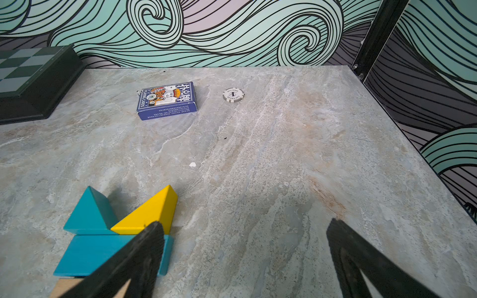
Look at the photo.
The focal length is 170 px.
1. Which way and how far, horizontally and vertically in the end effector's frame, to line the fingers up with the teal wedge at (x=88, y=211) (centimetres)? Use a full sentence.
It's 14.6 cm to the left and 3.3 cm down in the gripper's frame.
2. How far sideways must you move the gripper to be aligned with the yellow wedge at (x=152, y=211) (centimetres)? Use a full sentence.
Lining my fingers up with the yellow wedge at (x=152, y=211) takes a sideways move of 8.8 cm to the left.
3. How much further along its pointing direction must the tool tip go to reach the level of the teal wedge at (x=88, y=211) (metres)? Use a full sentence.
In the gripper's forward direction, the gap from the tips to the teal wedge at (x=88, y=211) measures 0.052 m.
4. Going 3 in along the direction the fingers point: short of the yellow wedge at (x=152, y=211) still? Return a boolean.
false
